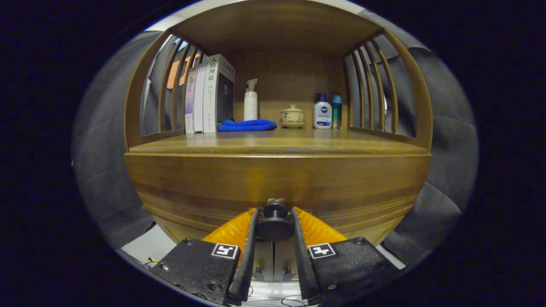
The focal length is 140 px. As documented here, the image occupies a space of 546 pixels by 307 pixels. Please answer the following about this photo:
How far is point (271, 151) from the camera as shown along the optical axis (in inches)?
5.06

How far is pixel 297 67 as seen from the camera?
404mm

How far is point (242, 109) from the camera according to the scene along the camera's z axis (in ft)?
1.505

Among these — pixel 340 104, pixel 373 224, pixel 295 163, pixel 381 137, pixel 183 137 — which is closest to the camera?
pixel 295 163

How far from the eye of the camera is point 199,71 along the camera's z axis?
0.264m

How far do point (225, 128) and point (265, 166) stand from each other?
251 millimetres

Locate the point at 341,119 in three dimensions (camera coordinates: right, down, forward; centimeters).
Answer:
(24.0, -15.6, 45.4)

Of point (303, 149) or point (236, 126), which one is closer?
point (303, 149)

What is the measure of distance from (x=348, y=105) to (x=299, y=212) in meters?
0.485

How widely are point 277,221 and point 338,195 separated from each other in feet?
0.248

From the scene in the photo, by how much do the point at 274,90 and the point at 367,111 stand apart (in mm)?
324

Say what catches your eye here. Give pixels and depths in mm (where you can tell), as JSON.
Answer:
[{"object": "drawer", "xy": [277, 188], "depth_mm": 132}, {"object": "lidded cup", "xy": [292, 116], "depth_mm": 389}, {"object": "folded blue cloth", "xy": [247, 125], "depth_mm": 336}, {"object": "wooden cabinet", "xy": [409, 128]}, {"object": "white pump bottle", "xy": [250, 102], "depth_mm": 404}, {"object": "white lotion bottle", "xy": [322, 113], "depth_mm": 421}]

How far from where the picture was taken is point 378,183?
13.1cm

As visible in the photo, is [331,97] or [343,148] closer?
[343,148]

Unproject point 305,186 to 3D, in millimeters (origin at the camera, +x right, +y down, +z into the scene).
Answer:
(28, 35, 131)

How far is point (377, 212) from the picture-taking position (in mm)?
145

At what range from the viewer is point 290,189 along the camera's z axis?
13.2cm

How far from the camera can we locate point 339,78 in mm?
406
